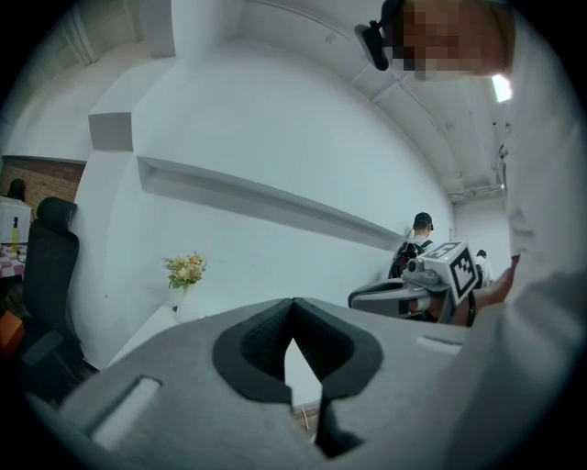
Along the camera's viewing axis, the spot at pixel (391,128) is 135.3 centimetres out.
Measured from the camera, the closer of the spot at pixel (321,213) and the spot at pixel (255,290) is the spot at pixel (255,290).
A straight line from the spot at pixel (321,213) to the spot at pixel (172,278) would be 98.3 centimetres long.
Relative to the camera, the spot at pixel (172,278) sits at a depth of 46.8 centimetres.
